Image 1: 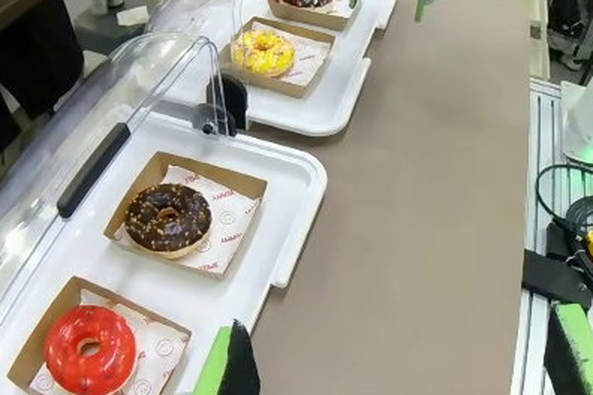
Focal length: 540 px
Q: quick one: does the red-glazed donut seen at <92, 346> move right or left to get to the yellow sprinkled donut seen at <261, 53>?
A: Right.
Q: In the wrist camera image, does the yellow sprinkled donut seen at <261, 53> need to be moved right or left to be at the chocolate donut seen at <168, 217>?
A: Left.
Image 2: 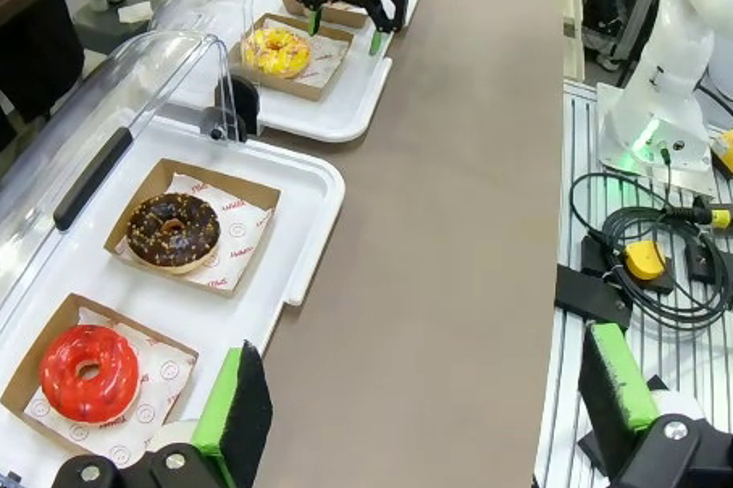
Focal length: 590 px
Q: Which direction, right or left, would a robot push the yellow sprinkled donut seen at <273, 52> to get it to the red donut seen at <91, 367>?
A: Left.
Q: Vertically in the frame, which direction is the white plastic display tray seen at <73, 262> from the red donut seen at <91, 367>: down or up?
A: Up.
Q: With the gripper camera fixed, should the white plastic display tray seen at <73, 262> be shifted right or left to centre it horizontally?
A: Right.
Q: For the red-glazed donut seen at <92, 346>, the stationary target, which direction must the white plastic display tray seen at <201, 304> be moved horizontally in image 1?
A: Left.
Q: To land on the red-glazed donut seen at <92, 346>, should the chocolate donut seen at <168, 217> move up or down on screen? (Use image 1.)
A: Down.
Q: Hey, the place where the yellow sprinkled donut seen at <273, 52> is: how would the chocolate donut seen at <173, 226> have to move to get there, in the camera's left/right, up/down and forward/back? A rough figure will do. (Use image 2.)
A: Right 67 millimetres / up 213 millimetres / forward 200 millimetres.
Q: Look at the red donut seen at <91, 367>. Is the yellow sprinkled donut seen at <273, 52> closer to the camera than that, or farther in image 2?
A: Farther.
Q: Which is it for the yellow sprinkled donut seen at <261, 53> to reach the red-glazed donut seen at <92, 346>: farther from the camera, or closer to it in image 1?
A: Closer.
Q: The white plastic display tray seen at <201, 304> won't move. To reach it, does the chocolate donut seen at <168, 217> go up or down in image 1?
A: Down.
